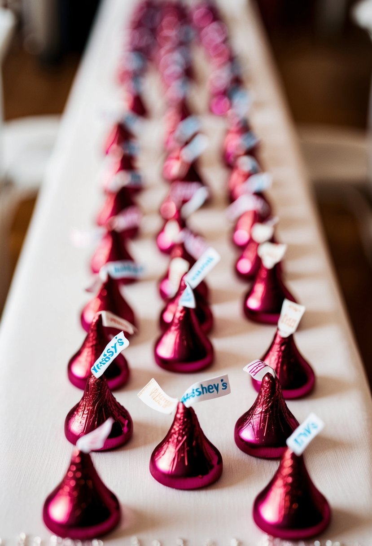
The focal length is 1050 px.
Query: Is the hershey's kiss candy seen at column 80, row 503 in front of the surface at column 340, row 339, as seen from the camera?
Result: Yes.
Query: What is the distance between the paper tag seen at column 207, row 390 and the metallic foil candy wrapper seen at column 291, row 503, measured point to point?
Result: 4.0 centimetres
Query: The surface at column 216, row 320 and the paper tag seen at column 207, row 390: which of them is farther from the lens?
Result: Farther: the surface at column 216, row 320
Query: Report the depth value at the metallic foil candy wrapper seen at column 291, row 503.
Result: 27.4 centimetres.
